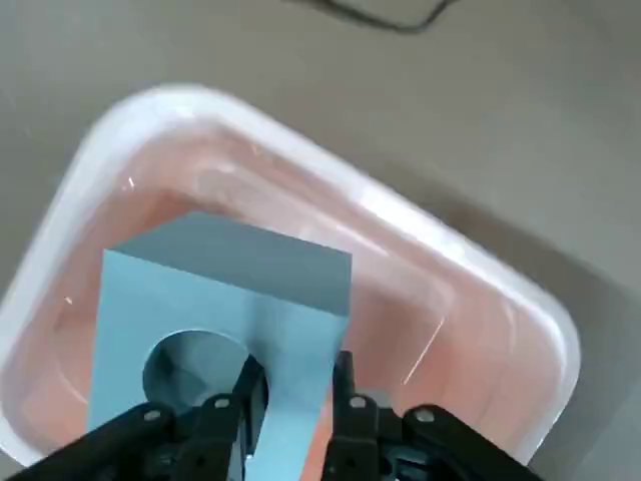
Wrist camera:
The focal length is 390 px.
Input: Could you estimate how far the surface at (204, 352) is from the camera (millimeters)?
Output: Its depth is about 160 mm.
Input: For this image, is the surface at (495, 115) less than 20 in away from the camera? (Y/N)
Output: Y
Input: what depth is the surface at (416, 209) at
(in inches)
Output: 9.6 in.
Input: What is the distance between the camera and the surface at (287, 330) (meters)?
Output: 0.139 m.
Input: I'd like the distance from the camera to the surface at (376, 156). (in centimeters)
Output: Maybe 35.3 cm.
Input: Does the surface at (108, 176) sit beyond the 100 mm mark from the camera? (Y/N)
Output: Y
